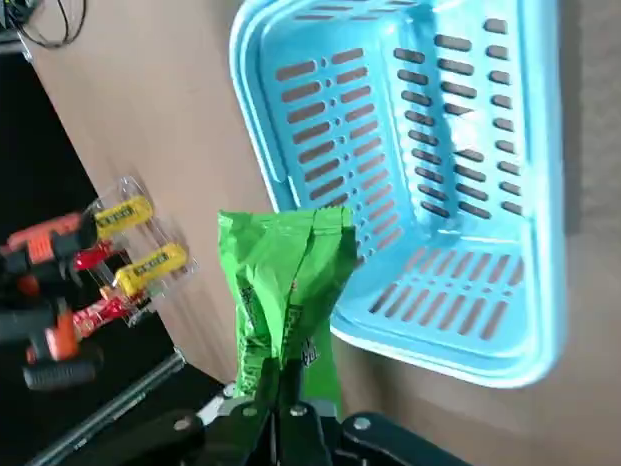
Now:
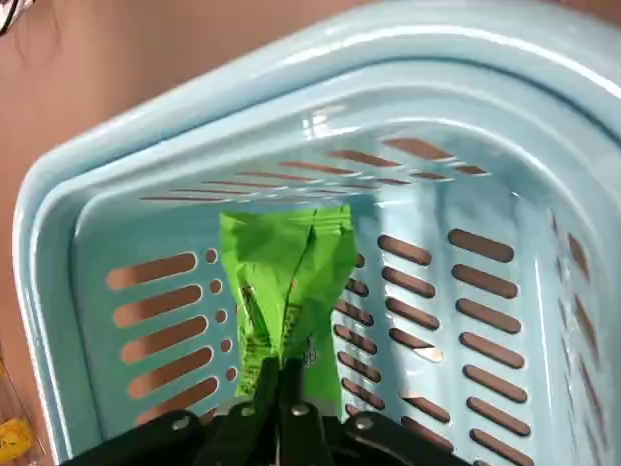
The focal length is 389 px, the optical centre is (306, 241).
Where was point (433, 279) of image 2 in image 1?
[473, 60]
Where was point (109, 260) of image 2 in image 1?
[274, 63]
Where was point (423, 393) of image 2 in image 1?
[467, 146]
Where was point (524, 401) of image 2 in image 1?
hidden
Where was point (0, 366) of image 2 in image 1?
[151, 207]
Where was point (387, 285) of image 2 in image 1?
[442, 72]
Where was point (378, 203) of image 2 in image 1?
[432, 9]
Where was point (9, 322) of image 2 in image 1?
[152, 173]
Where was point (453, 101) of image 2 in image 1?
out of view
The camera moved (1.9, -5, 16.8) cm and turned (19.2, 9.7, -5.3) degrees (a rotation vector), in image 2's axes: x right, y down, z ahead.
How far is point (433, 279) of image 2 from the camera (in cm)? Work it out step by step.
Same point in image 1: (473, 60)
Lens distortion: small
Without the rotation = (473, 60) rotated by (-19.2, -9.7, 5.3) degrees = (397, 218)
Shift in y = 218 - 279 = -61 px
Pixels from centre = 218 - 241 = -23 px
Depth = (focal length * move down - pixels from centre * move ahead) / shift = (389 * (-5) - (-23) * 16.8) / (-61) = (-1945 - (-386.4)) / (-61) = -1558.6 / (-61) = 25.6 cm
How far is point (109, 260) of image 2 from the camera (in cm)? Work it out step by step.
Same point in image 1: (274, 63)
Lens distortion: small
Without the rotation = (274, 63) rotated by (-19.2, -9.7, 5.3) degrees = (221, 197)
Shift in x = 221 - 109 = 112 px
Pixels from centre = 221 - 306 = -85 px
Depth = (focal length * move right - pixels from centre * move ahead) / shift = (389 * 1.9 - (-85) * 16.8) / 112 = (739.1 - (-1428)) / 112 = 2167.1 / 112 = 19.3 cm
